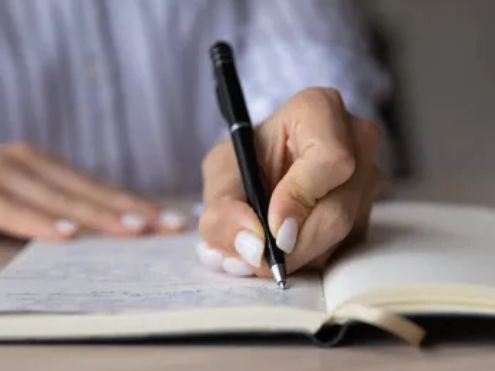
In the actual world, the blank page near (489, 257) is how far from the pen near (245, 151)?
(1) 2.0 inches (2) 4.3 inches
(2)
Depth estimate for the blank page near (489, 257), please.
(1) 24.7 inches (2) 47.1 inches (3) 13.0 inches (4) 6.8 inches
(1)
